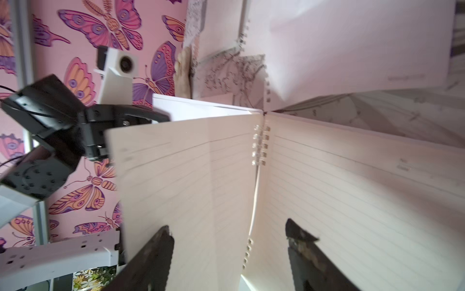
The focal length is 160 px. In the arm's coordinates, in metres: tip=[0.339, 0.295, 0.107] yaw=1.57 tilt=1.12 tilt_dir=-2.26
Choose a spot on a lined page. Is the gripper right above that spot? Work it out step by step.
Lined page: pixel (372, 190)
Where the gripper would land: (320, 213)
Offset right in the image ≈ 0.038 m
Offset up in the image ≈ 0.023 m
Image right, in the arm's axes = (cos(yaw), sin(yaw)) = (cos(1.57), sin(1.57)) = (0.001, 1.000)
Image up, in the arm's axes = (-sin(yaw), cos(yaw)) = (-1.000, 0.001)
Move = offset right · image right + offset up · image up = 0.038 · (0.001, 1.000) + 0.023 · (-1.000, 0.001) = (-0.023, 0.038) m
Goal = tip + move = (0.339, 0.295) + (-0.023, 0.038) = (0.316, 0.333) m
Length of the move = √((-0.023)² + 0.038²) = 0.044 m
Lined up (within 0.02 m)? 0.044 ≥ 0.02, so no
